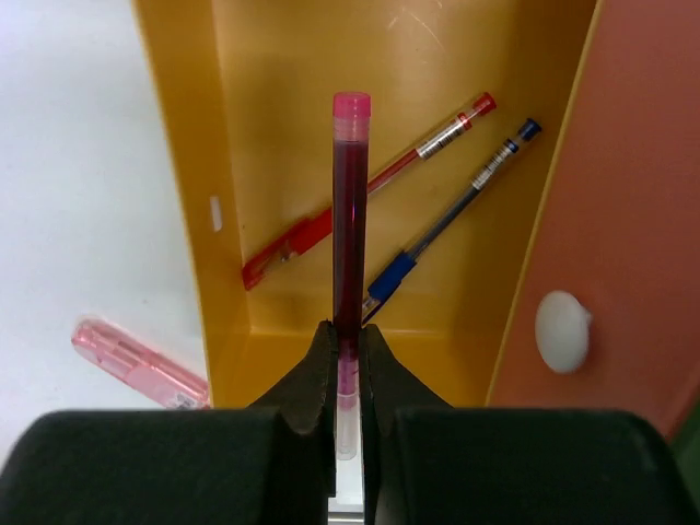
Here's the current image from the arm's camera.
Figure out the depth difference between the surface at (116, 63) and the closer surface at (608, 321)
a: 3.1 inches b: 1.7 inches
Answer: a
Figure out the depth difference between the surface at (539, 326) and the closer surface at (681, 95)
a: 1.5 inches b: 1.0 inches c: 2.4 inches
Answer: a
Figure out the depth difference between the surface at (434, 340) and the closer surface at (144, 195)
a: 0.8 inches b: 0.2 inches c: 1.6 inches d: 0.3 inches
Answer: c
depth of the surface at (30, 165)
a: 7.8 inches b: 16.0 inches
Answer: a
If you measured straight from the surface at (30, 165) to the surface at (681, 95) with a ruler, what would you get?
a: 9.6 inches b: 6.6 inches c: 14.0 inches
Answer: a
